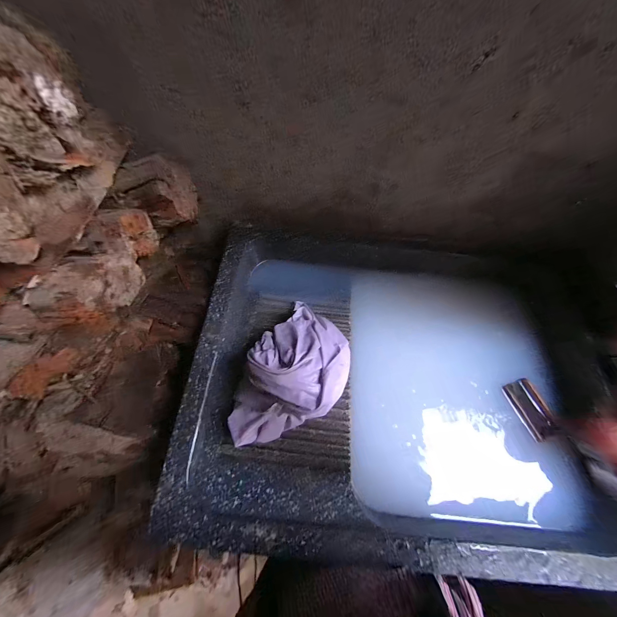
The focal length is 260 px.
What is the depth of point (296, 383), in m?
0.406
